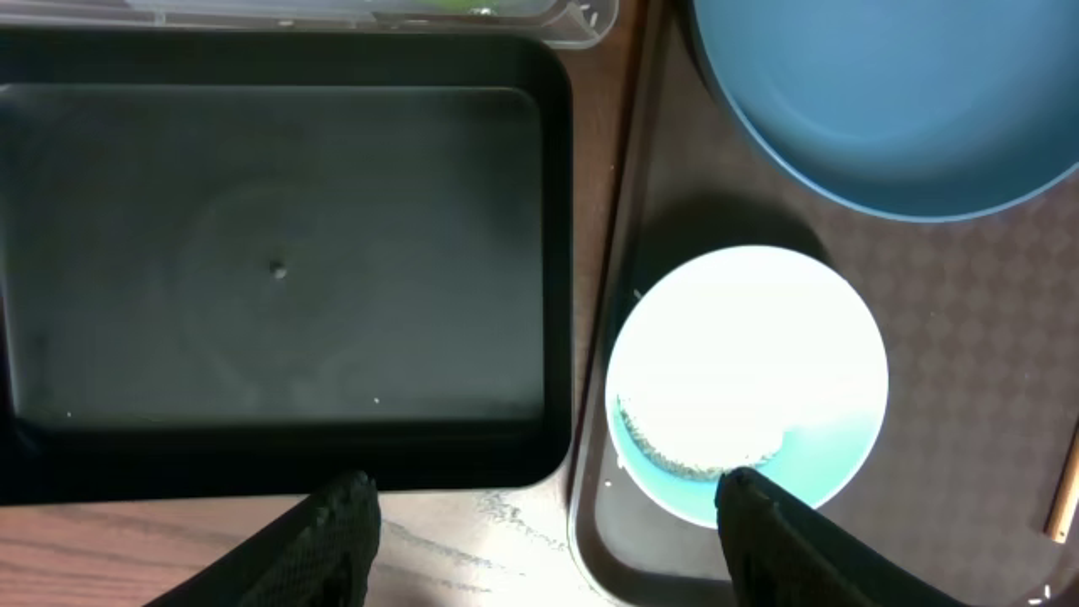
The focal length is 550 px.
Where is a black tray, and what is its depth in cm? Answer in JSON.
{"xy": [287, 203], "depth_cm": 25.4}
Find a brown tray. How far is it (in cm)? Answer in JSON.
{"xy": [968, 285], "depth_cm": 27.8}
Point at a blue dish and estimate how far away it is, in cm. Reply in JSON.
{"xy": [904, 98], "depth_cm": 26.4}
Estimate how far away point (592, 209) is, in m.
0.26
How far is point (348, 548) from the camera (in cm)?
8.8
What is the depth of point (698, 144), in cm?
26.3
